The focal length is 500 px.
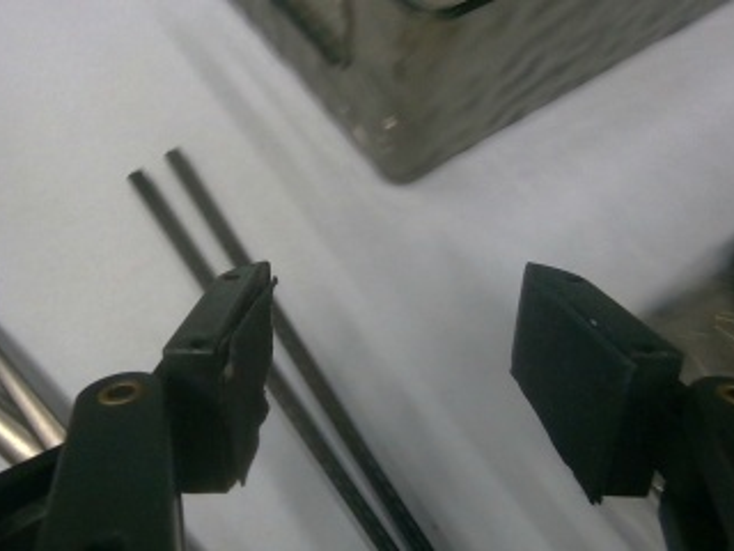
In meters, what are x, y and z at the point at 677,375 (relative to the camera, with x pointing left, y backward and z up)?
(-0.042, -0.068, -0.013)

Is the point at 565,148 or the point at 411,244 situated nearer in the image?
the point at 411,244

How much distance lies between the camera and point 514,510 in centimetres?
14.8

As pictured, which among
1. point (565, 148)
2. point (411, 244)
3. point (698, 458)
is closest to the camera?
point (698, 458)

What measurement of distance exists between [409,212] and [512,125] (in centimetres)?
6.3

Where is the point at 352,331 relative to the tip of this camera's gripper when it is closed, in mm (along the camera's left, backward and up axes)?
(9, -55, -13)

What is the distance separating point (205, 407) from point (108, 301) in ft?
0.383

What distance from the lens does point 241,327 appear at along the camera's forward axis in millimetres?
79

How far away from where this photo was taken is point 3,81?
0.668 feet

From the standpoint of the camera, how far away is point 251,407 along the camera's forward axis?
82mm

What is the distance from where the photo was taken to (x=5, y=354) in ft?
0.497

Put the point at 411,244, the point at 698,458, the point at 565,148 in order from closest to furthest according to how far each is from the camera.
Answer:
1. the point at 698,458
2. the point at 411,244
3. the point at 565,148

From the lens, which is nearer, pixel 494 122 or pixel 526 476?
pixel 526 476

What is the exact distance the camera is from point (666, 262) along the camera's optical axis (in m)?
0.189

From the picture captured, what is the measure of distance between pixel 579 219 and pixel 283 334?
12.0cm

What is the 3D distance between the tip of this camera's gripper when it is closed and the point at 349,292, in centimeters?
6.2

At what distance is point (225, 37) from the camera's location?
0.729 feet

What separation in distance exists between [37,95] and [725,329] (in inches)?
9.72

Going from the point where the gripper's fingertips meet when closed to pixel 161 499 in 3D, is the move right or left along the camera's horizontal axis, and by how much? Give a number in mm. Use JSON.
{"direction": "left", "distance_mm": 24}

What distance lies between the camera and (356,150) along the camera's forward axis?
0.653 feet

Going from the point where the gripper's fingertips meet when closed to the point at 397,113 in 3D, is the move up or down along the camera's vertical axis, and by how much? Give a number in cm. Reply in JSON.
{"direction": "up", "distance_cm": 5.9}

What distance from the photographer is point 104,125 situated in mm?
197

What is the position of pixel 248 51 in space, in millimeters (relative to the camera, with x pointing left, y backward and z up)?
(53, -219, 100)

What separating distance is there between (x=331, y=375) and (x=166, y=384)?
96 mm

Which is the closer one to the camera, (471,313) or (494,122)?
(471,313)

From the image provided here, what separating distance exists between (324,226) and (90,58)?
13.3cm

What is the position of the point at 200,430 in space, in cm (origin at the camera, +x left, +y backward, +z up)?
(2.4, -7.1, -2.2)
